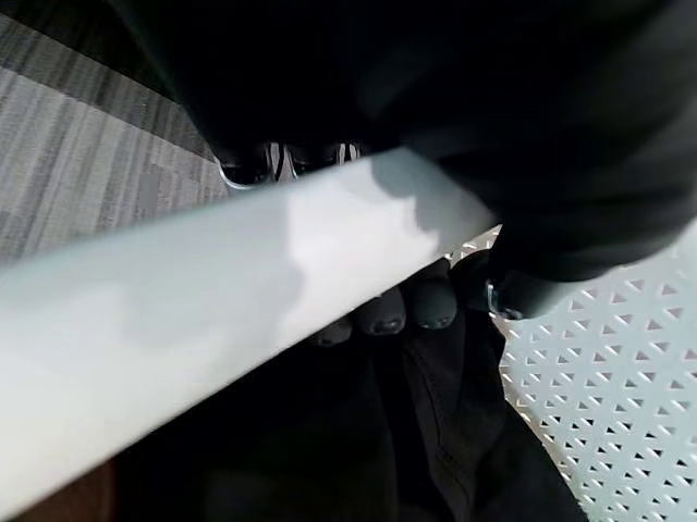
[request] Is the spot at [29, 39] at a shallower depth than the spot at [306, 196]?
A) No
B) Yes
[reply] A) No
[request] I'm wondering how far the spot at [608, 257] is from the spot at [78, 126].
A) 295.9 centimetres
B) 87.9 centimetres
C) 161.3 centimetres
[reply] B) 87.9 centimetres
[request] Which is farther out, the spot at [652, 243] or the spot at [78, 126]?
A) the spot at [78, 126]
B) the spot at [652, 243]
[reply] A) the spot at [78, 126]
